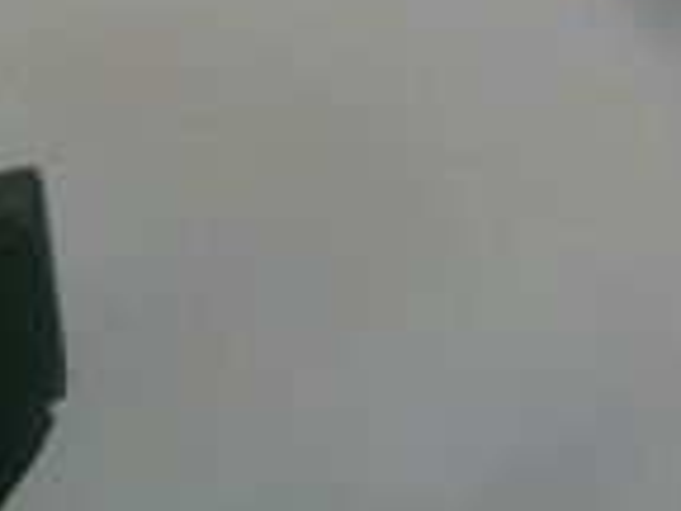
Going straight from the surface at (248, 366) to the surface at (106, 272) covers 33 mm.
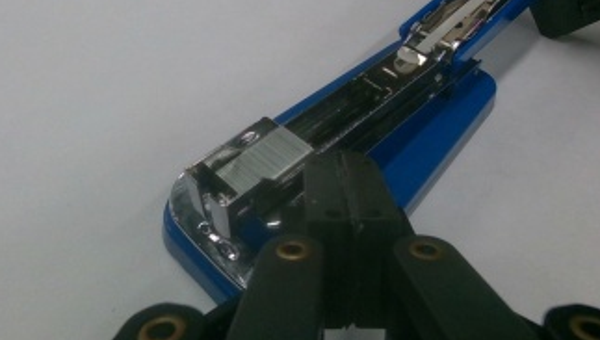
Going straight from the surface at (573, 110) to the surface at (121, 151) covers 178 mm.
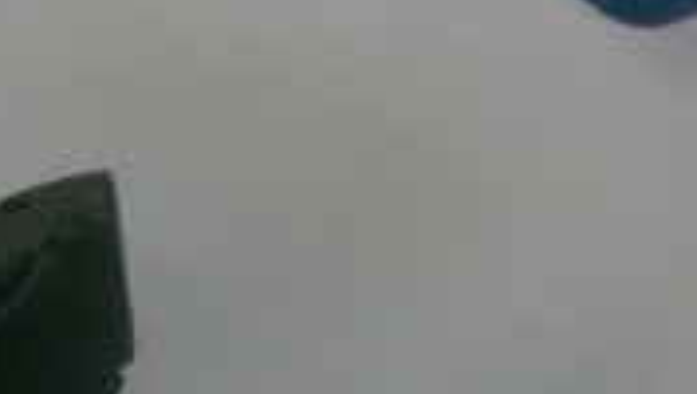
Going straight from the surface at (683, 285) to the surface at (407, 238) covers 63 mm.
